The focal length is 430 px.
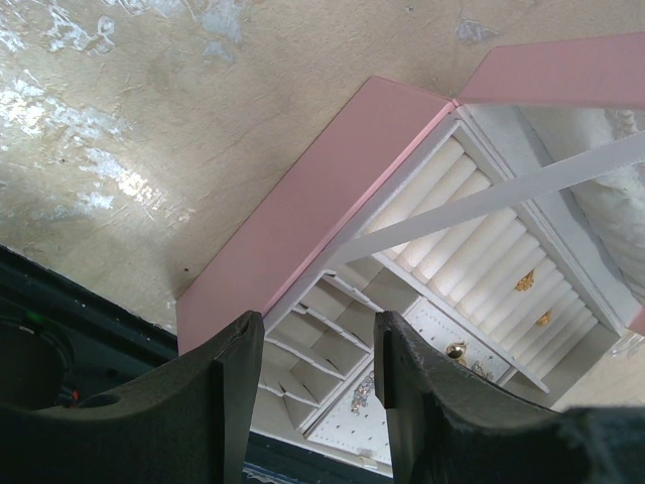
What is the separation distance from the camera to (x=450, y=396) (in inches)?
2.98

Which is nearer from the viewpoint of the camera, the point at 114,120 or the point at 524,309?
the point at 114,120

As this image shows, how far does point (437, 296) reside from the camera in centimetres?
21.9

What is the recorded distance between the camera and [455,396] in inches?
2.98

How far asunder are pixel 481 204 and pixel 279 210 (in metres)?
0.116

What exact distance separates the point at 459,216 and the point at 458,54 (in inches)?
5.91

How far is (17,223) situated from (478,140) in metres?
0.214

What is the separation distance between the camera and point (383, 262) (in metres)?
0.195

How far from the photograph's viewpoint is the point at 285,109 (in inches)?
8.90

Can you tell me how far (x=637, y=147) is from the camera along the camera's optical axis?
0.103 meters

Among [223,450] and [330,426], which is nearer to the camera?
[223,450]

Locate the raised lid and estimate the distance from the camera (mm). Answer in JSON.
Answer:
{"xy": [620, 81], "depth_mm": 114}

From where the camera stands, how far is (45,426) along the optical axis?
43mm

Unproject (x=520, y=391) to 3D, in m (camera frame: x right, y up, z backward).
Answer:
(0.137, -0.103, -0.289)

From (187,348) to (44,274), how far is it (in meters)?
0.083

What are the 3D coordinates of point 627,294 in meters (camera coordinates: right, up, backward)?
(0.195, -0.034, -0.263)

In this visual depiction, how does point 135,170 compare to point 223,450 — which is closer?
point 223,450

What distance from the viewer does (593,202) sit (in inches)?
7.46
